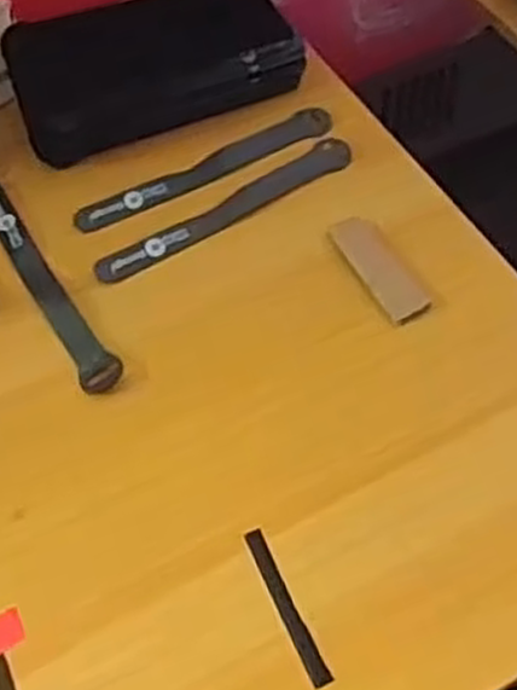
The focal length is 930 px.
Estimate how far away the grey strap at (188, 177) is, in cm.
65.7
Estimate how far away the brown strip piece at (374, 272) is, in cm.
59.3
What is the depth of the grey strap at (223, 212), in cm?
62.9
